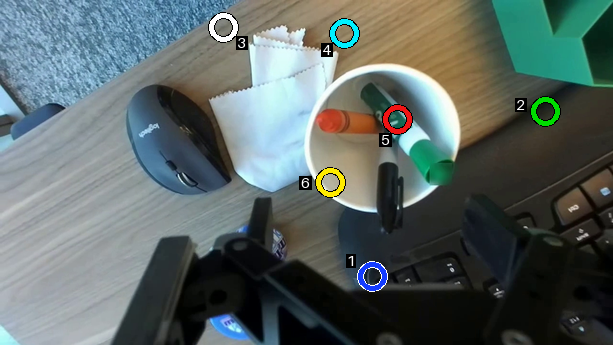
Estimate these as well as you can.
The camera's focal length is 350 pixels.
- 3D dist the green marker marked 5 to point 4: 100mm.
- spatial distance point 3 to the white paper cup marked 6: 163mm.
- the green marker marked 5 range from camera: 232mm.
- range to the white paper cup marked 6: 229mm.
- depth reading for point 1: 324mm.
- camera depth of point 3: 290mm.
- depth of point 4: 287mm.
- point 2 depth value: 289mm.
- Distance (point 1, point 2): 203mm.
